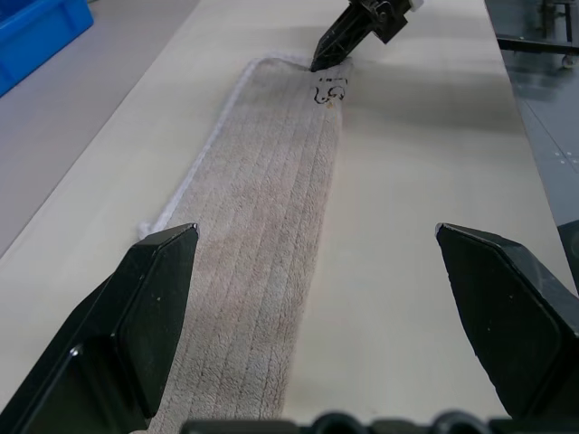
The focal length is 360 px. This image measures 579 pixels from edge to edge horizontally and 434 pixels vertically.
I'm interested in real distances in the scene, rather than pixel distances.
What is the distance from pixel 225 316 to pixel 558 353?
0.562 feet

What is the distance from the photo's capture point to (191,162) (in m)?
0.29

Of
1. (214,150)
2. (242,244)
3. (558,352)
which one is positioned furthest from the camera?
(214,150)

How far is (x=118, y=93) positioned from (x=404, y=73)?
0.981 ft

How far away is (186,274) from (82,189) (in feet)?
0.82

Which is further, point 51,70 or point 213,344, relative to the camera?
point 51,70

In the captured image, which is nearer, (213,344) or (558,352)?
(558,352)

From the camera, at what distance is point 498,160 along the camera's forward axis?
27.0 cm

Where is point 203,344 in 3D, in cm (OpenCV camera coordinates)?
(-4.7, 7.0, 19.8)

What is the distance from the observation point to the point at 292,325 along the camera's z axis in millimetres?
201

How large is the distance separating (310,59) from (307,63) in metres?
0.01

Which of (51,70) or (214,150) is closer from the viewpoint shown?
(214,150)

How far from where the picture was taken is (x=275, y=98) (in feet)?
1.11

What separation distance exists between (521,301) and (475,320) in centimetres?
1.8

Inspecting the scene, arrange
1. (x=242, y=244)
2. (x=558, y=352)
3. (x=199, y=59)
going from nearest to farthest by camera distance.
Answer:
1. (x=558, y=352)
2. (x=242, y=244)
3. (x=199, y=59)

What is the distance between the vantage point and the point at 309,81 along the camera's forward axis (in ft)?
1.15

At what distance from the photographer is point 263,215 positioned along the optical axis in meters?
0.25

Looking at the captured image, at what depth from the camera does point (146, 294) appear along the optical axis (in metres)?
0.07

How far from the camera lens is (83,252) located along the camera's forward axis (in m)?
0.25

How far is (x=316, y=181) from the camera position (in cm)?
26.7

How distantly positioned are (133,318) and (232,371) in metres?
0.14

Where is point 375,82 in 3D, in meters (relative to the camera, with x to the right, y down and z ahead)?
(0.084, -0.131, 0.342)

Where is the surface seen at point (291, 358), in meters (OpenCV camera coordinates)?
(0.002, 0.075, 0.191)
